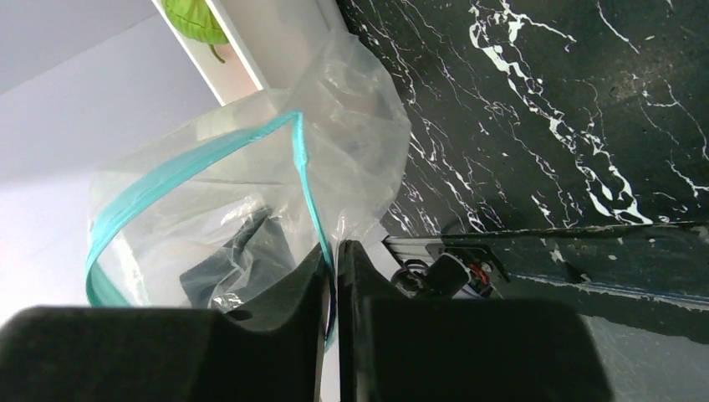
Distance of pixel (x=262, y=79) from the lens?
Approx. 37.9 cm
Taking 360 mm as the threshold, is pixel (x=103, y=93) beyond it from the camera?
Yes
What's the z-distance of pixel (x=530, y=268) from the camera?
Approx. 47.2 cm
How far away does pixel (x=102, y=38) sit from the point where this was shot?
Approx. 77.7 cm
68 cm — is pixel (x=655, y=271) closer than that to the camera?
Yes
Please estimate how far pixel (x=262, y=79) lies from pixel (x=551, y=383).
Approx. 39.5 cm
